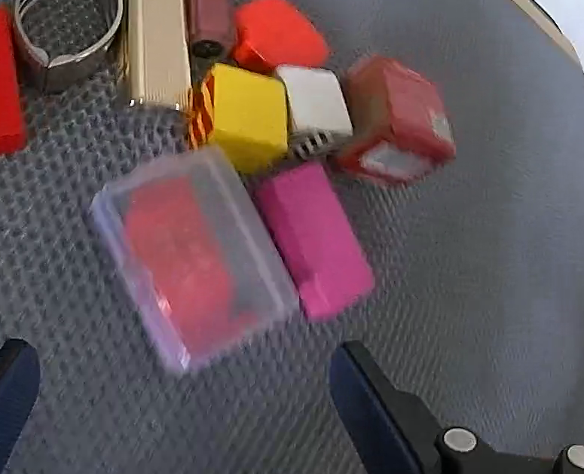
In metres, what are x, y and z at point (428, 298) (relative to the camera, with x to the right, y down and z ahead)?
(0.084, 0.037, 0.272)

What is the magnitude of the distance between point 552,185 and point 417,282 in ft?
0.862

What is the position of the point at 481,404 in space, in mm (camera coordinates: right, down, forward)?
(134, 112, 284)

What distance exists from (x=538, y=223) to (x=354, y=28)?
0.238m

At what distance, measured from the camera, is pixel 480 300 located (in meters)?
0.303

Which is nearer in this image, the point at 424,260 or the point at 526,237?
the point at 424,260

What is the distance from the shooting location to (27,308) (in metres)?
0.149

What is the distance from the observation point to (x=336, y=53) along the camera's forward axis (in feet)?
0.910

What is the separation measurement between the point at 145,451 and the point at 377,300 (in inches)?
5.54

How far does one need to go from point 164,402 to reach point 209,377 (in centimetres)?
2.2

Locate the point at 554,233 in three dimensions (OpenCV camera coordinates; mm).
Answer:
(259, 0, 399)

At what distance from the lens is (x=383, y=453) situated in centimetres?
8.8

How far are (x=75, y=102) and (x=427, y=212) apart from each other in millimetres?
215

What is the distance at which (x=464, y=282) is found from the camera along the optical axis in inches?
11.64

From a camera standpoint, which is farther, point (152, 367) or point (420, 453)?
point (152, 367)

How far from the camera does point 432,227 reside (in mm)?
289

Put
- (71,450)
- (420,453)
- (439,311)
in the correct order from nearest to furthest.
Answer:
(420,453) → (71,450) → (439,311)

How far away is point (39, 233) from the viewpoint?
157 mm

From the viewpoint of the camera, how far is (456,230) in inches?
11.92

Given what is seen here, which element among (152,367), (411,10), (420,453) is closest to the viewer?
(420,453)

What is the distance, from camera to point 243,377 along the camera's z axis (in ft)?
0.637

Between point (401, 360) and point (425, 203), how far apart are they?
100 millimetres

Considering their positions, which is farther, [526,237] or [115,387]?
[526,237]
